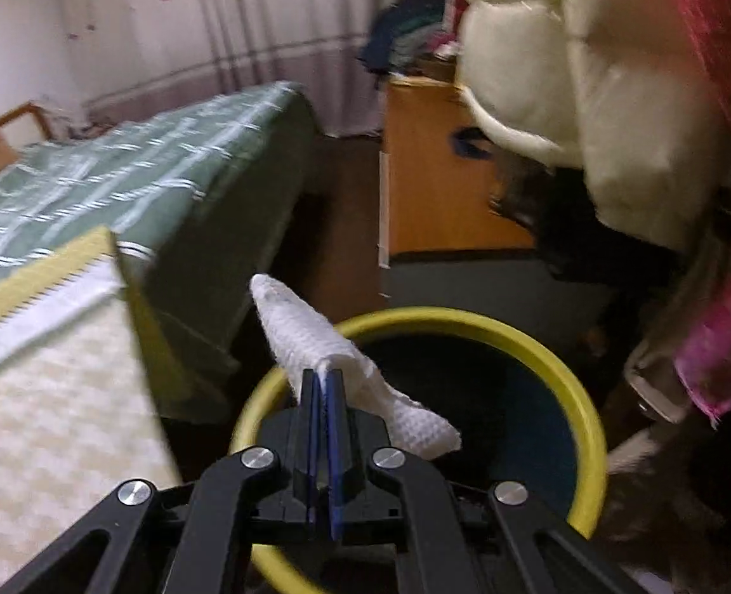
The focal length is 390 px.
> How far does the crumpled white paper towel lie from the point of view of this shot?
approximately 13.4 centimeters
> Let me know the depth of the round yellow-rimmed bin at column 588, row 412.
approximately 21.8 centimeters
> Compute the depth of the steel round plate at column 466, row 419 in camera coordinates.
I don't see a steel round plate.
